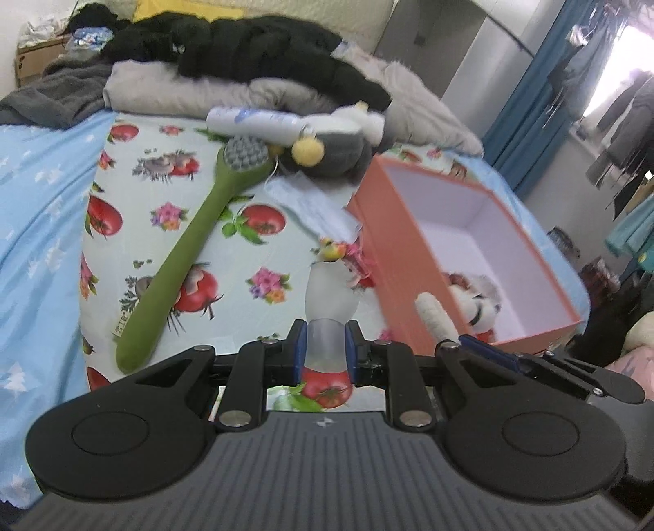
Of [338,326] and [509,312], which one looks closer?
[338,326]

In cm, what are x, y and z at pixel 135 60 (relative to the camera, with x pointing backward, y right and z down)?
(-59.9, -53.7, -55.3)

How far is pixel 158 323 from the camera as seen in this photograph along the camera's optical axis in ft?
0.919

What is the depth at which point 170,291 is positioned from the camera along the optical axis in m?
0.308

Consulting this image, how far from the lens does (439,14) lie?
5.449 ft

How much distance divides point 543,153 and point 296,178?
2378 millimetres

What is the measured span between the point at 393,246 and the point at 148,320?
1.029 ft

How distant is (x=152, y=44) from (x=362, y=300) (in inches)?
33.09

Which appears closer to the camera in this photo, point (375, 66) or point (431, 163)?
point (431, 163)

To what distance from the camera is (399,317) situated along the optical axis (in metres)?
0.376

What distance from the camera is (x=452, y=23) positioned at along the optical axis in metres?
1.596

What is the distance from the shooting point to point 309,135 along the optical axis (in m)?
0.494

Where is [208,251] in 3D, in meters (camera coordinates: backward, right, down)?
(-0.388, -0.157, -0.007)

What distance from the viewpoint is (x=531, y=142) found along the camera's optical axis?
193.9 cm

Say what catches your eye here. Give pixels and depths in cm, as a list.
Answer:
- grey penguin plush (327, 151): 50.0 cm
- face mask (311, 204): 51.9 cm
- tomato-print sheet (135, 229): 36.0 cm
- long green brush (184, 262): 33.9 cm
- white tube (254, 121): 50.5 cm
- translucent white soft sleeve (331, 302): 16.3 cm

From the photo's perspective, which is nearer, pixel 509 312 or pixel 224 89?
pixel 509 312

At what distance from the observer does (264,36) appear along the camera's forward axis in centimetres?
64.3

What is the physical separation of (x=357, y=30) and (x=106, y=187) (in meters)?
2.002
